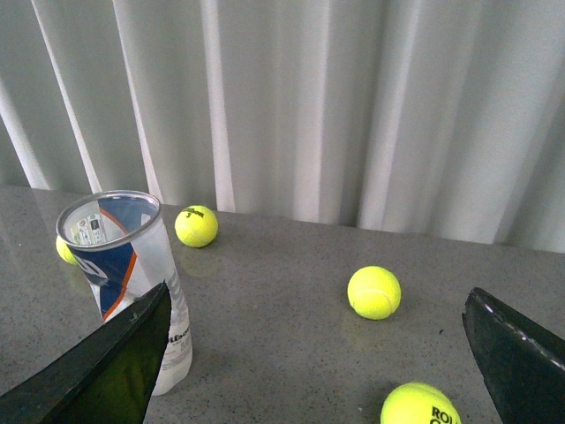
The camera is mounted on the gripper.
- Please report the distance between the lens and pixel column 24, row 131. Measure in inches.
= 27.1
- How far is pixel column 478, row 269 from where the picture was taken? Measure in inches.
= 22.0
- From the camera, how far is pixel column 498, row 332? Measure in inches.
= 3.3
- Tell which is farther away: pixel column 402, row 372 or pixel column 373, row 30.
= pixel column 373, row 30
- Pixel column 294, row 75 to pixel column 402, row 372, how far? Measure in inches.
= 17.4
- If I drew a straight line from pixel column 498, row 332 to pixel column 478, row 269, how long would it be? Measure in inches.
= 21.4
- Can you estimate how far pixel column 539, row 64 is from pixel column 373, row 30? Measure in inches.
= 9.0
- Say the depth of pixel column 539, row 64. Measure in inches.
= 18.6
